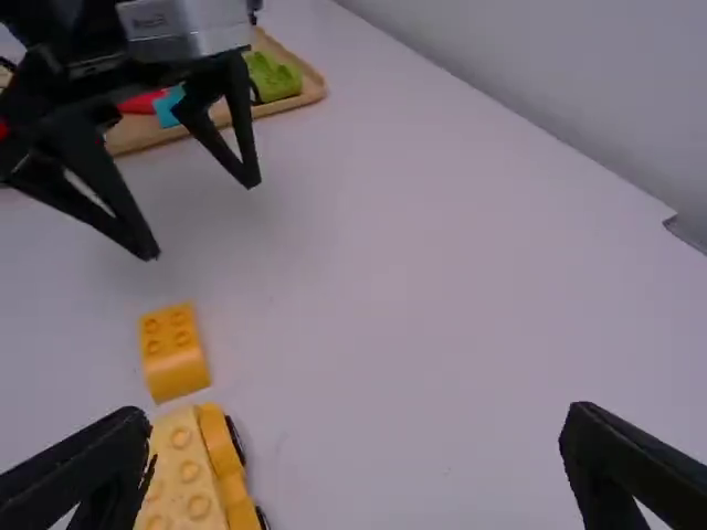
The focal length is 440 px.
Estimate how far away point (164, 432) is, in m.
0.20
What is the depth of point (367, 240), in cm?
34.1
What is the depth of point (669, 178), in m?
0.39
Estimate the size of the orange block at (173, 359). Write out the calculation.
Real size ≈ 5.5 cm
Endpoints: (161, 310), (182, 395)
Size in pixels = √((182 − 161)² + (395 − 310)²) = 88 px
